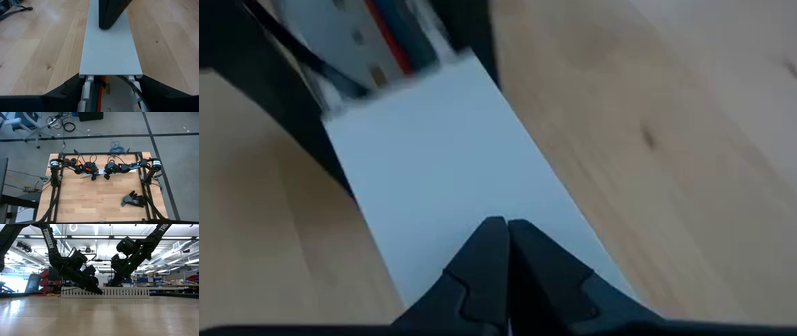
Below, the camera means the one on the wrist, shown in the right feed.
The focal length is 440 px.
Input: Give me the depth of the flat white duct cover located at (453, 174).
Output: approximately 4.4 inches
Input: Estimate the camera's range to the spot at (738, 67).
Output: approximately 7.0 inches
Input: If I'm looking through this camera, how far away is the spot at (506, 210)?
Output: approximately 4.3 inches
